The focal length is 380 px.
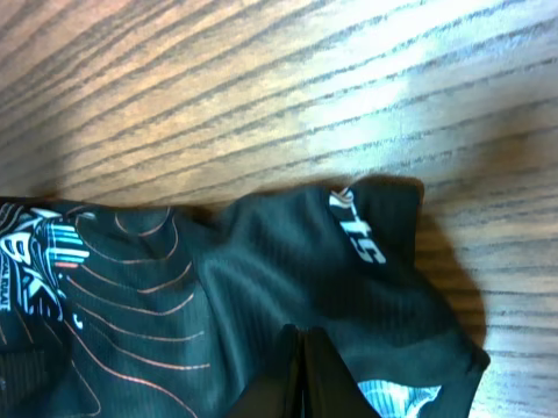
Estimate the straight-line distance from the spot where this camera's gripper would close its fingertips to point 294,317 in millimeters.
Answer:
25

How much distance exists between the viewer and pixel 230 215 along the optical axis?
0.14 meters

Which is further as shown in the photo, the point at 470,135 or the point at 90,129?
the point at 90,129

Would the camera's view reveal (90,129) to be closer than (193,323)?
No

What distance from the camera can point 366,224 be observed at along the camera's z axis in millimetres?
115

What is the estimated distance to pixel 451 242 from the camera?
0.12m

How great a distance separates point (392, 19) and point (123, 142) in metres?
0.12

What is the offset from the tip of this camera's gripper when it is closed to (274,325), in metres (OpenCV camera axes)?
(-0.007, 0.004, 0.028)

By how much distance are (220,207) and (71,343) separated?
0.08m

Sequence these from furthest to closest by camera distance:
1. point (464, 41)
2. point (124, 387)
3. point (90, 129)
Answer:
point (90, 129), point (124, 387), point (464, 41)

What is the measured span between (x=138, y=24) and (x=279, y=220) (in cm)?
9.3

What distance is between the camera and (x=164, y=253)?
0.14m

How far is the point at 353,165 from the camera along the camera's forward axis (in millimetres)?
124

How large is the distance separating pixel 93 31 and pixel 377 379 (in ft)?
0.55

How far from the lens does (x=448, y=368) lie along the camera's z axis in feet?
0.36

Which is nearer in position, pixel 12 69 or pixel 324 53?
pixel 324 53

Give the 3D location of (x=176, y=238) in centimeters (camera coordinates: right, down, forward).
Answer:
(-3.7, 1.1, 14.0)

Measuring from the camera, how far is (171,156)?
154mm

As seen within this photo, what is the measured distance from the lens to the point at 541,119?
99 mm

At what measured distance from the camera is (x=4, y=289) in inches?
6.88

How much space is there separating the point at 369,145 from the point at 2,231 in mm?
162

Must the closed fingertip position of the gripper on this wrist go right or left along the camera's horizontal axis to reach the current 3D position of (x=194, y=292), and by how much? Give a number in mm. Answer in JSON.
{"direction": "left", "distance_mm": 35}

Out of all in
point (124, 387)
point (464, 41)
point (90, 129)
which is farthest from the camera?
point (90, 129)

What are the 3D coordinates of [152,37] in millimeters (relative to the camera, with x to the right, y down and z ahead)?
(-47, -65, 144)

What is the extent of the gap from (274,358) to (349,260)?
2.10 inches

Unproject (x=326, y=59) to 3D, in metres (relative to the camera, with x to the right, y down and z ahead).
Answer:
(0.015, -0.048, 0.119)

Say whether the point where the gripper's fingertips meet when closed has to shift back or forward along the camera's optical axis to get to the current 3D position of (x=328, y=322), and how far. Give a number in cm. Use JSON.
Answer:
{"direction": "forward", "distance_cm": 2.1}
